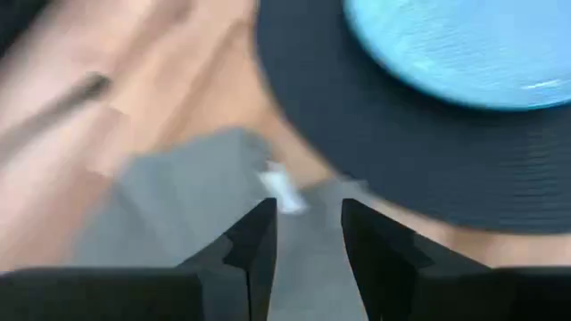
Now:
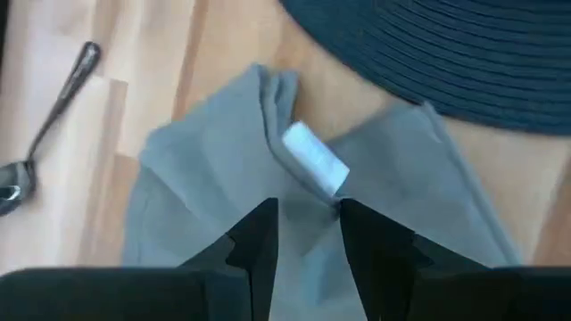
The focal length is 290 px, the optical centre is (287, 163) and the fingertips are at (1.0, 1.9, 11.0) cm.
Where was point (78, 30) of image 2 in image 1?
[92, 63]
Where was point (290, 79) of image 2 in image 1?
[262, 144]
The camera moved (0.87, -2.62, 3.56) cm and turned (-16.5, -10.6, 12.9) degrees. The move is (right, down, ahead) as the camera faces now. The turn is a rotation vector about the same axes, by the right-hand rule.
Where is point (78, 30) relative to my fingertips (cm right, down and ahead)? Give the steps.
Match in image 1: (92, 63)
Lens distortion: small
Corrected for the turn = (92, 63) rotated by (16.5, 10.6, -12.9) degrees = (118, 19)
Shift in x = 118 - 78 = 40 px
Pixels from centre = 118 - 287 = -169 px
Depth = (focal length × move right - pixels from centre × move ahead) / shift = (290 × 0.87 - (-169) × 3.56) / 40 = (252.3 - (-601.64)) / 40 = 853.94 / 40 = 21.3 cm
Right of the camera ≈ -15.5 cm
Down from the camera ≈ -9.9 cm
Offset = (right, down, depth) - fingertips = (-15.5, -9.9, 21.3) - (1.0, 1.9, 11.0) = (-16.5, -11.8, 10.3) cm
If I closed now, would that point be between the fingertips? no
